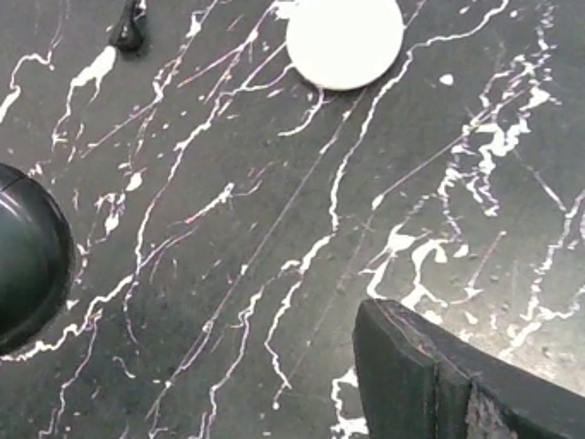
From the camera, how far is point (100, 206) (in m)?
0.314

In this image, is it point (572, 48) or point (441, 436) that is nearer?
point (441, 436)

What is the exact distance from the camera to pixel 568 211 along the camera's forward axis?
27.5 centimetres

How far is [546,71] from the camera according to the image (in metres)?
0.292

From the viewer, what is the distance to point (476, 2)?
307mm

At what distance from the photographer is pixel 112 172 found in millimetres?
318

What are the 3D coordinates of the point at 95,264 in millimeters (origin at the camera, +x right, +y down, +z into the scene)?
(-92, 21, 306)

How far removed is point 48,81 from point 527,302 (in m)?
0.250

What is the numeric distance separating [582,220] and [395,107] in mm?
87

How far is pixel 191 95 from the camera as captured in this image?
0.321 m

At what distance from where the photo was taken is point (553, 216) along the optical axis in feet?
0.903

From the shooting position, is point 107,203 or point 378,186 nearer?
point 378,186

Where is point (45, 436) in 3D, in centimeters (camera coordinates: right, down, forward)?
(-11.0, 9.7, 28.8)

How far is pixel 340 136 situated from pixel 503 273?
88 millimetres

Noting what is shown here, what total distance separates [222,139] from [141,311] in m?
0.087

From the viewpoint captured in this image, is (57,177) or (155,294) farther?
(57,177)

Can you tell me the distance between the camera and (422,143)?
0.293 m

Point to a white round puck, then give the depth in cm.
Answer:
(343, 35), 29.7 cm

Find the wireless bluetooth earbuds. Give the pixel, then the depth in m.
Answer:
(126, 26), 0.329 m
